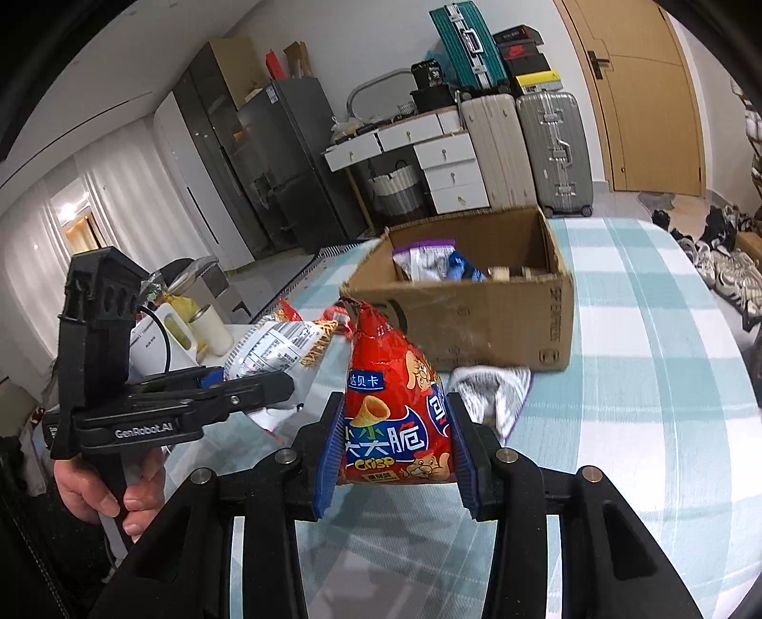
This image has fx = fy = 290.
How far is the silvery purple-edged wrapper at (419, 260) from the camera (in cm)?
38.1
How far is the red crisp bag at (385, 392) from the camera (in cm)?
10.8
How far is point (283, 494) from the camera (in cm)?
6.2
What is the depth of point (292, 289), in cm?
207.1
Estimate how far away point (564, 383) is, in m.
0.234
